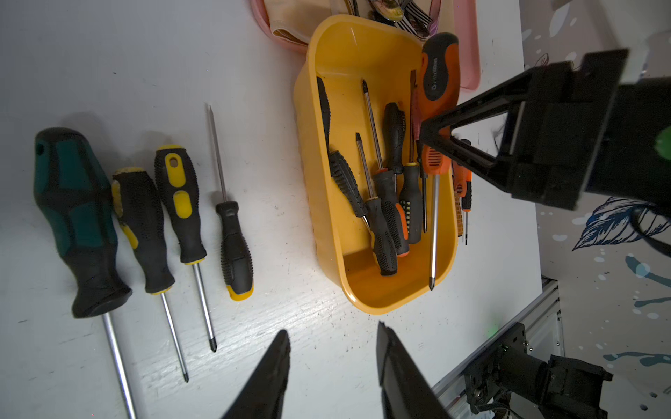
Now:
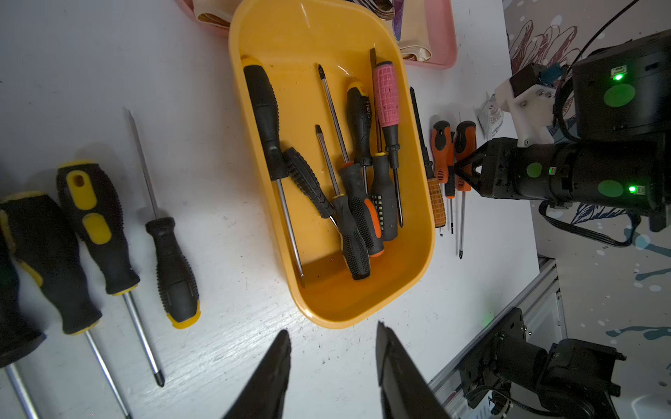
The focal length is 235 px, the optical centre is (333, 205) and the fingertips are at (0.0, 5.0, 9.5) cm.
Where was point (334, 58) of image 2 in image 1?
[378, 76]
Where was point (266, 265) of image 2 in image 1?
[306, 254]
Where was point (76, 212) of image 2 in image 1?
[169, 188]
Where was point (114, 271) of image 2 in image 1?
[191, 243]
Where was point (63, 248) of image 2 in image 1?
[156, 218]
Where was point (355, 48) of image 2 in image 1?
[398, 68]
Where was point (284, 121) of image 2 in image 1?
[333, 127]
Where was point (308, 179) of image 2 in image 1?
[349, 180]
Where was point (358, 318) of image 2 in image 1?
[388, 309]
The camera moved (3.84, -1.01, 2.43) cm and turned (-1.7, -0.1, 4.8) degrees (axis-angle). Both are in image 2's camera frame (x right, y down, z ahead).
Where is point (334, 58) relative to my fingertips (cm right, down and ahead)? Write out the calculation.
Same point in image 1: (378, 76)
Lens distortion: small
Without the rotation = (378, 76) rotated by (1.7, 0.1, -4.8) degrees = (368, 63)
Disparity in x = 368 - 334 = 34 px
Pixels from centre = 368 - 333 = 35 px
Depth = (focal length * move right - pixels from centre * move ahead) / disparity = (235 * 3.84 - 35 * 2.43) / 34 = (902.4 - 85.05) / 34 = 817.35 / 34 = 24.0 cm
Right of the camera ≈ 0.1 cm
Down from the camera ≈ -14.0 cm
From the fingertips = (right, down, depth) - fingertips = (0.1, -14.0, 24.0) - (0.0, 5.0, 9.5) = (0.1, -19.0, 14.5) cm
Would closing now pinch that exact spot? no
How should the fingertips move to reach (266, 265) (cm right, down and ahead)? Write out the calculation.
Same point in image 1: (306, 254)
Lens distortion: small
Without the rotation = (306, 254) rotated by (1.7, 0.1, -4.8) degrees = (310, 249)
Disparity in x = 310 - 266 = 44 px
Pixels from centre = 310 - 333 = -23 px
Depth = (focal length * move right - pixels from centre * move ahead) / disparity = (235 * 3.84 - (-23) * 2.43) / 44 = (902.4 - (-55.89)) / 44 = 958.29 / 44 = 21.8 cm
Right of the camera ≈ -6.2 cm
Down from the camera ≈ 5.2 cm
From the fingertips = (right, down, depth) - fingertips = (-6.2, 5.2, 21.8) - (0.0, 5.0, 9.5) = (-6.2, 0.2, 12.3) cm
Would closing now pinch that exact spot? no
